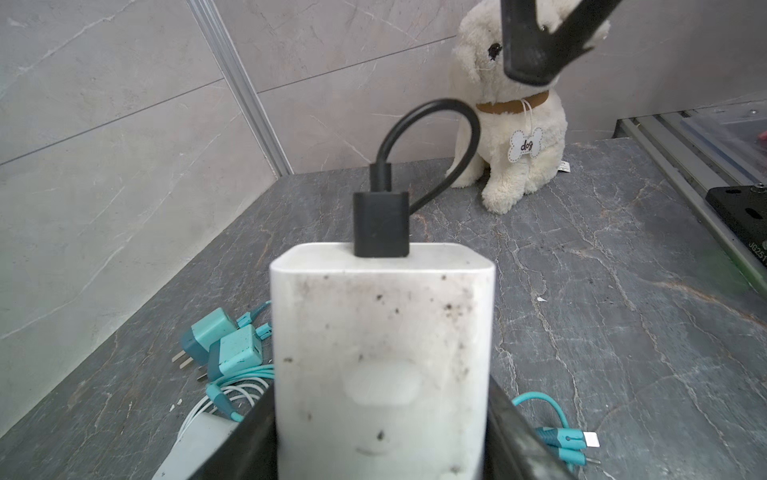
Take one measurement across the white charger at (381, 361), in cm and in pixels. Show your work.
True size ≈ 5.1 cm
Edges: (274, 361), (489, 361)
Apparent size = 489 − 274 = 215 px
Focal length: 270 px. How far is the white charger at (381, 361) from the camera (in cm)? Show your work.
Depth = focal length × true size / apparent size = 270 × 5.1 / 215 = 6.4 cm
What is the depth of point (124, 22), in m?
0.434
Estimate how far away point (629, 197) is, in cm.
31.9
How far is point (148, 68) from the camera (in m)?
0.465
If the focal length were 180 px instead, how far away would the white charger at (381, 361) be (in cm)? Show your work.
Depth = focal length × true size / apparent size = 180 × 5.1 / 215 = 4.3 cm
